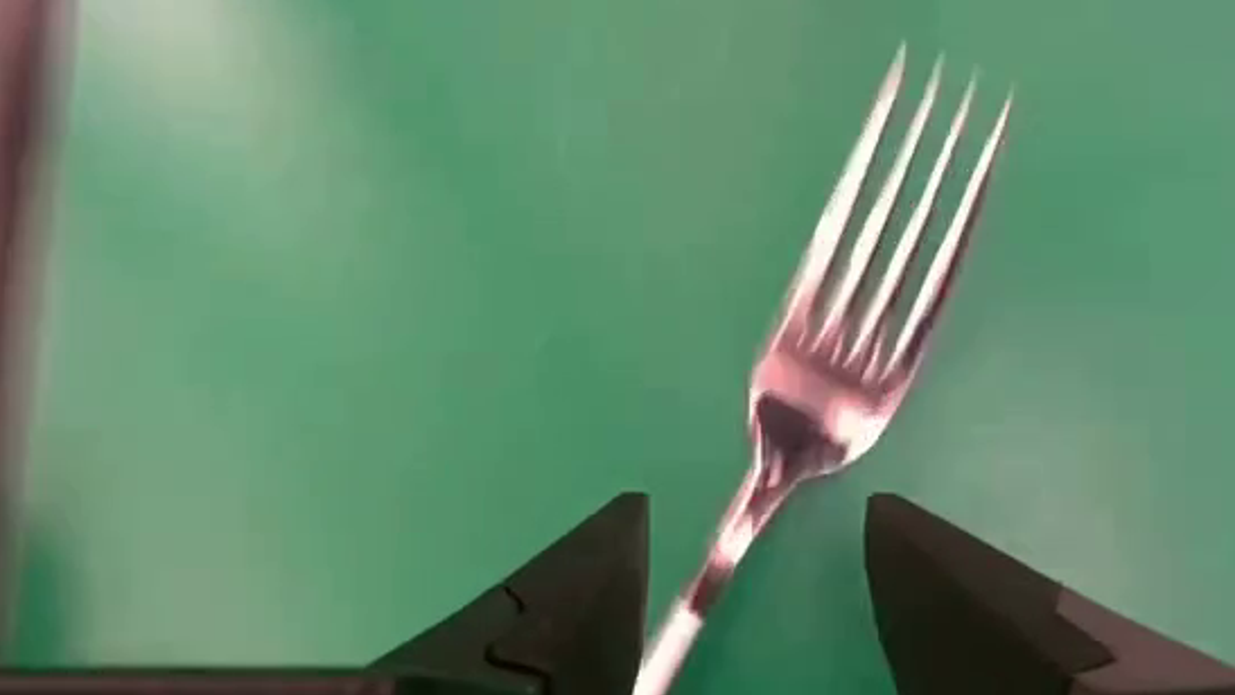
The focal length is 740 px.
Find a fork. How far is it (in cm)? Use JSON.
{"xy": [831, 375], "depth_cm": 13.3}
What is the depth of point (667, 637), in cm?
12.3
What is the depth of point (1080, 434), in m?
0.12
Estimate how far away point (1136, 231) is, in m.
0.14
